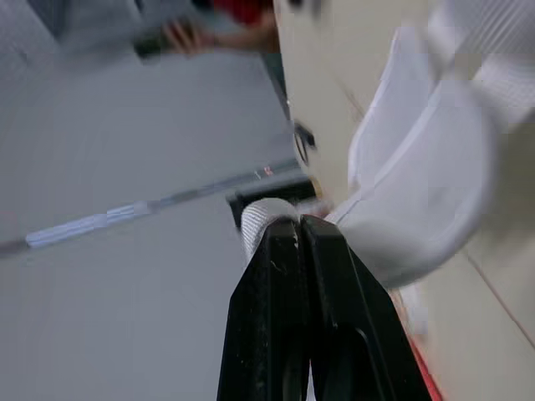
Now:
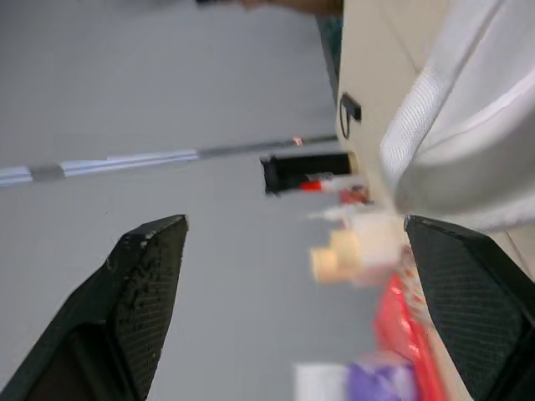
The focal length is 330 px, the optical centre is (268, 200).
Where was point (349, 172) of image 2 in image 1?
[314, 195]
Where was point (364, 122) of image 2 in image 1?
[319, 147]
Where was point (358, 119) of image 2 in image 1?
[313, 145]
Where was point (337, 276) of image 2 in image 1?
hidden
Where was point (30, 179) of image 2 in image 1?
out of view
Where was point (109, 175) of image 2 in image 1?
[73, 239]
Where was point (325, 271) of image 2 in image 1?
hidden
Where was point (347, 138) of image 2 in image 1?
[307, 163]
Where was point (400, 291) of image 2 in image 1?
hidden
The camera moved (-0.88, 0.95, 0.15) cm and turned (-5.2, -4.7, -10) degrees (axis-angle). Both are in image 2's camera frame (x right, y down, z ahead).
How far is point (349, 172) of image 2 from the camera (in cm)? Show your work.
Same point in image 1: (314, 195)
Lens distortion: small
Corrected for the turn = (314, 195) rotated by (5.2, 4.7, 10) degrees = (345, 175)
Parallax in x = 345 - 349 = -4 px, too small to triangulate
Depth by eye ≈ 61.9 cm
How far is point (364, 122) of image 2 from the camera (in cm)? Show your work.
Same point in image 1: (319, 147)
Lens distortion: small
Corrected for the turn = (319, 147) rotated by (5.2, 4.7, 10) degrees = (360, 127)
Parallax in y = 127 - 122 = 5 px, too small to triangulate
Depth by eye ≈ 56.2 cm
